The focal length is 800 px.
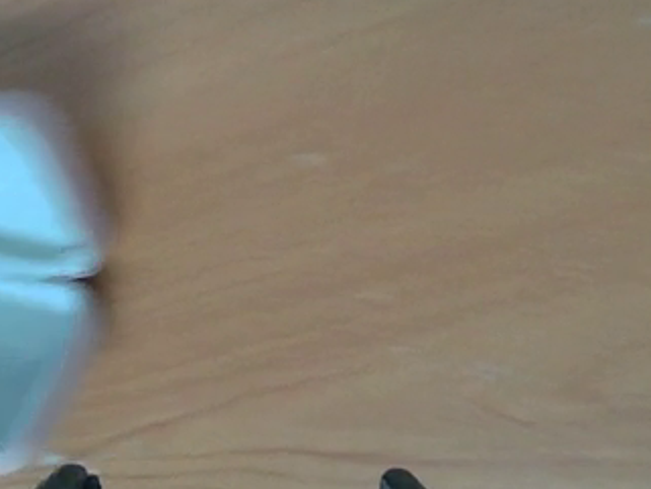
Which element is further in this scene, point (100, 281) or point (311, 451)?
point (100, 281)

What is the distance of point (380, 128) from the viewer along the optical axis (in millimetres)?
240

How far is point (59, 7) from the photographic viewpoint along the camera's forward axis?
283 mm

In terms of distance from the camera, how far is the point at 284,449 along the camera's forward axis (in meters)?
0.26

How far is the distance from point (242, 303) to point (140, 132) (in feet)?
0.23

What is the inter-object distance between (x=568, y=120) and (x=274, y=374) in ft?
0.38

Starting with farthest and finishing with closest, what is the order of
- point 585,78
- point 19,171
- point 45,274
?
point 45,274, point 19,171, point 585,78

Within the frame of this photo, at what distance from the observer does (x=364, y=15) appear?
0.788 feet

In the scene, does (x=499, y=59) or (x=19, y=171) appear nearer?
(x=499, y=59)

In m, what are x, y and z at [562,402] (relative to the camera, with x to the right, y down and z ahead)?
(0.063, 0.043, 0.225)

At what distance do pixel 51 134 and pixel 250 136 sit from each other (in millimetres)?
63

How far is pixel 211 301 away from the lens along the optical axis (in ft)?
0.86

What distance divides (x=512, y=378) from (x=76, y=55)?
18.5cm

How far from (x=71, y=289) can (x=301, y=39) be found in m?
0.12

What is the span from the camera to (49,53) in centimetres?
28.5

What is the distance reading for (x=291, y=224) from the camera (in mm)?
252

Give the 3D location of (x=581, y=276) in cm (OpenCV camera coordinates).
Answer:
(6.7, 0.8, 22.1)

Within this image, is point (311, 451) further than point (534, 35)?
Yes

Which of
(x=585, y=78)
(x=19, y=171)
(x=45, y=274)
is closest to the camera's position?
(x=585, y=78)

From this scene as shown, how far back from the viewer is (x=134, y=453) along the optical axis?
0.911 ft

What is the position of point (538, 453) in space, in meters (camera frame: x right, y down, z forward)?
(0.057, 0.057, 0.227)

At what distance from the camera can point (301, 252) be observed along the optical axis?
251mm

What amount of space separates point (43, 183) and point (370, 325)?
0.373 feet
